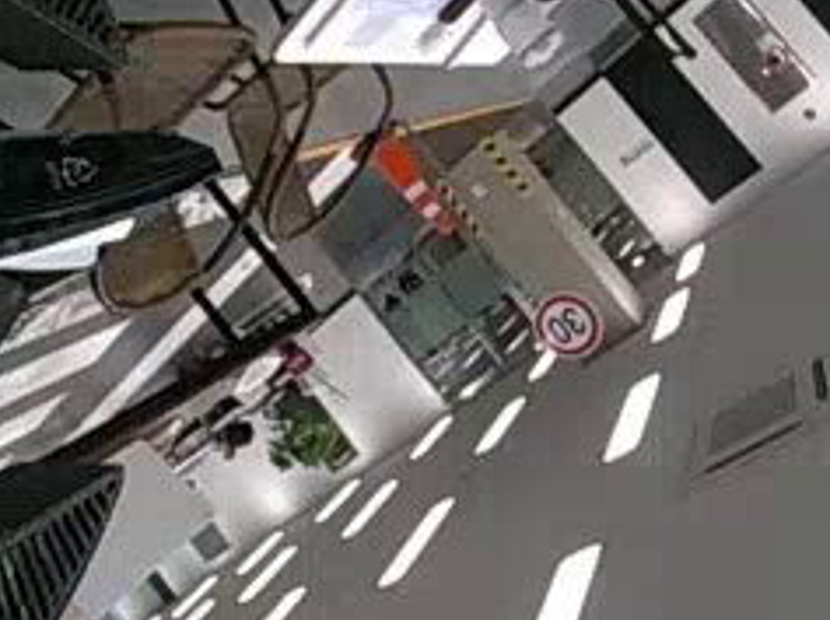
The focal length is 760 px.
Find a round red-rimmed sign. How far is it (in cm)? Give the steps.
Location: (569, 320)
Endpoints: (546, 301), (593, 348)
Span in the image = √((593 - 546)² + (348 - 301)²) = 66 px
True span ≈ 43.2 cm
Distance from the camera = focal length × true span / span in the image = 760 × 43.2 / 66 = 497.5 cm
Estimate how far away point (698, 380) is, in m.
5.198
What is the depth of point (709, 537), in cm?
332.2
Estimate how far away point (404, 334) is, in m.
9.743
